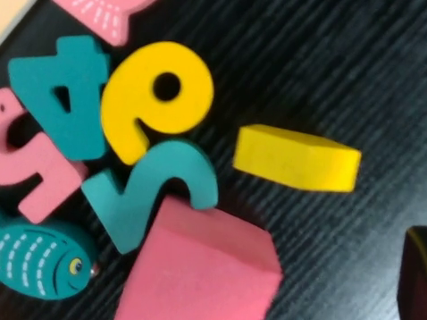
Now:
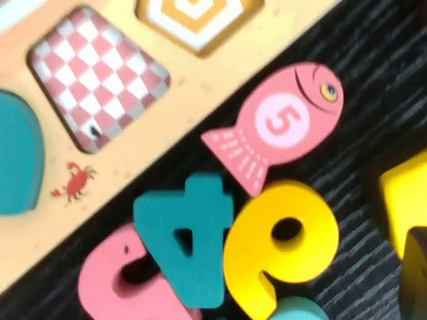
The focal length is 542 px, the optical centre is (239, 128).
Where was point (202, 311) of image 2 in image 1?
[85, 162]
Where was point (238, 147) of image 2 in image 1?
[89, 1]
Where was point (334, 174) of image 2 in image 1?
[187, 17]
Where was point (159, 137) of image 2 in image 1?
[10, 1]
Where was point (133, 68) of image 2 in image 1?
out of view
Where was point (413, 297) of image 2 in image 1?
on the gripper
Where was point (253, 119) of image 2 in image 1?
out of view
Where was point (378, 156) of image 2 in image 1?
out of view
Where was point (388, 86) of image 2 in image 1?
out of view
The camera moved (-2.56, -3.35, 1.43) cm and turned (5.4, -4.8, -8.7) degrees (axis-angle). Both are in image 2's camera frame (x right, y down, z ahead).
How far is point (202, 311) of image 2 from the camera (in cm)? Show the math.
Match in image 1: (85, 162)
Lens distortion: small
Corrected for the turn = (85, 162) rotated by (-5.4, 4.8, 8.7) degrees = (125, 192)
Shift in y = 192 − 311 = -119 px
Pixels from centre = 192 − 128 = 64 px
Depth = (focal length × move down − pixels from centre × move ahead) ÷ shift = (542 × (-3.35) − 64 × 1.43) ÷ (-119) = (-1815.7 − 91.52) ÷ (-119) = -1907.22 ÷ (-119) = 16.0 cm
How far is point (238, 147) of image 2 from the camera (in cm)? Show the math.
Match in image 1: (89, 1)
Lens distortion: small
Corrected for the turn = (89, 1) rotated by (-5.4, 4.8, 8.7) degrees = (155, 39)
Shift in y = 39 − 147 = -108 px
Pixels from centre = 39 − 128 = -89 px
Depth = (focal length × move down − pixels from centre × move ahead) ÷ shift = (542 × (-3.35) − (-89) × 1.43) ÷ (-108) = (-1815.7 − (-127.27)) ÷ (-108) = -1688.43 ÷ (-108) = 15.6 cm
